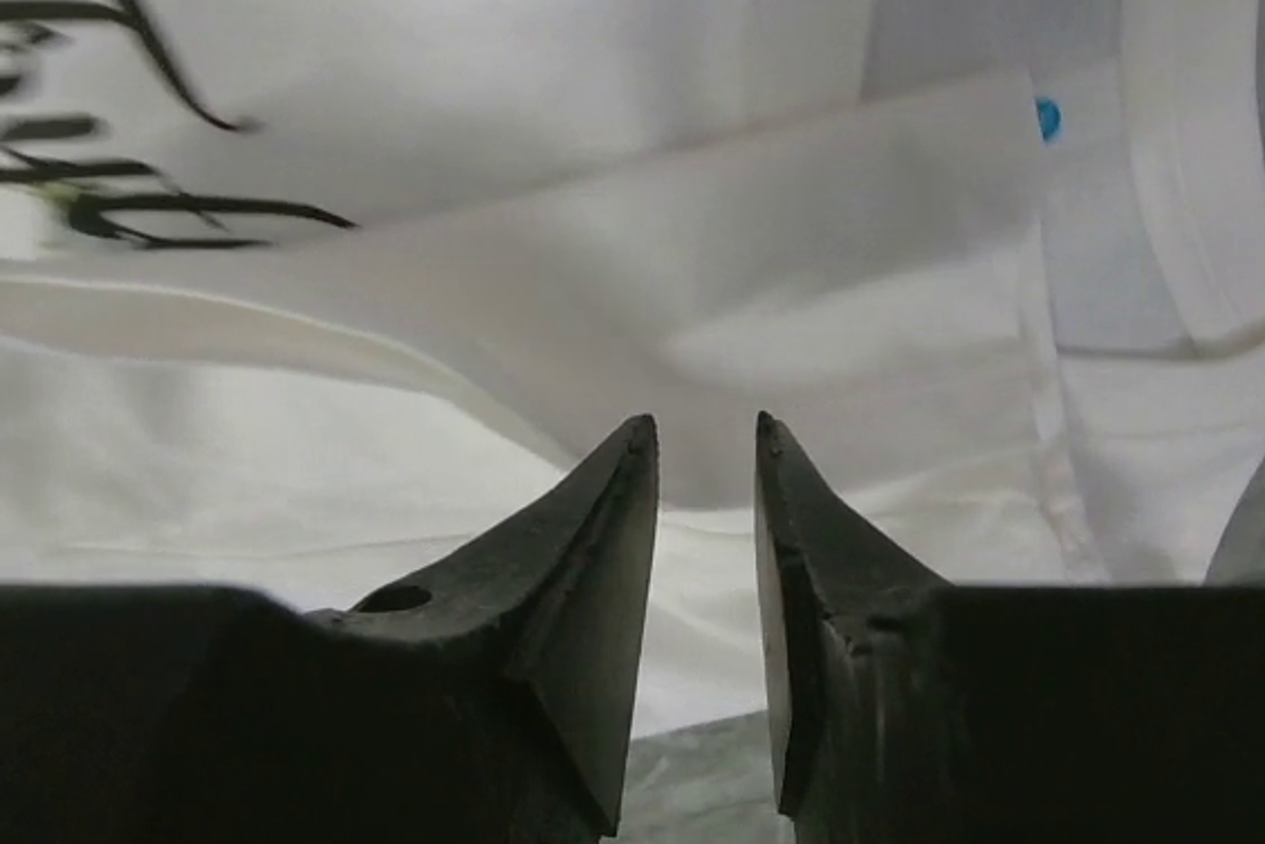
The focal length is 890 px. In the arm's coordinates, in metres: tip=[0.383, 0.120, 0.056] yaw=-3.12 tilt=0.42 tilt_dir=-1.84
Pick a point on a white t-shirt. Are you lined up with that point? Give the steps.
White t-shirt: pixel (510, 34)
Where the gripper would land: (688, 338)
Offset right in the image ≈ -0.029 m
Offset up in the image ≈ 0.062 m
Image right, in the arm's axes = (cos(yaw), sin(yaw)) = (cos(-3.12), sin(-3.12)) = (-1.000, -0.022)
Image up, in the arm's axes = (-sin(yaw), cos(yaw)) = (0.022, -1.000)
Move = offset right × image right + offset up × image up = -0.029 × (-1.000, -0.022) + 0.062 × (0.022, -1.000) = (0.030, -0.061) m
Target = tip + move = (0.383, 0.120) + (0.030, -0.061) = (0.413, 0.059) m
Length of the move = √(0.030² + (-0.061)²) = 0.068 m
Lined up (within 0.02 m)? 0.068 ≥ 0.02, so no
